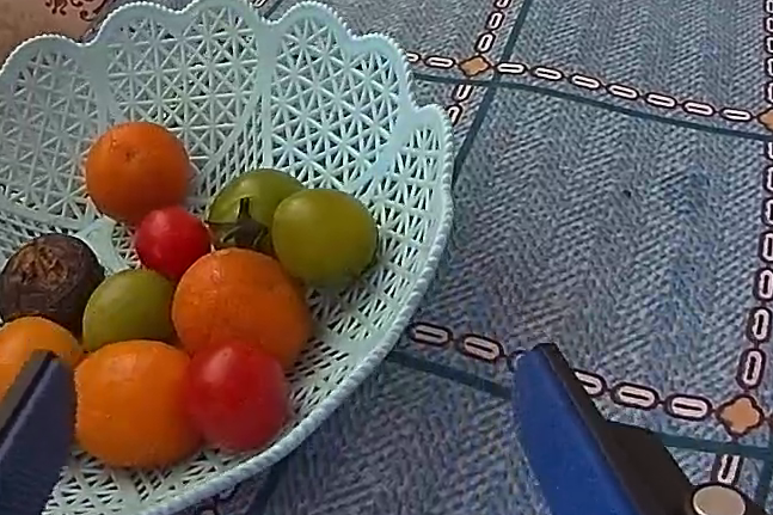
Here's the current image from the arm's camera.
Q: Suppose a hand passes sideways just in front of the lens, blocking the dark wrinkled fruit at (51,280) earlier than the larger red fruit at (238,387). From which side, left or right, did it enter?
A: Left.
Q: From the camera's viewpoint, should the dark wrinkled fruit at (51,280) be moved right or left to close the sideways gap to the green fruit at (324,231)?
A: Right.
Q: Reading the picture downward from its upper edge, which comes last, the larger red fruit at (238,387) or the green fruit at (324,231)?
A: The larger red fruit.
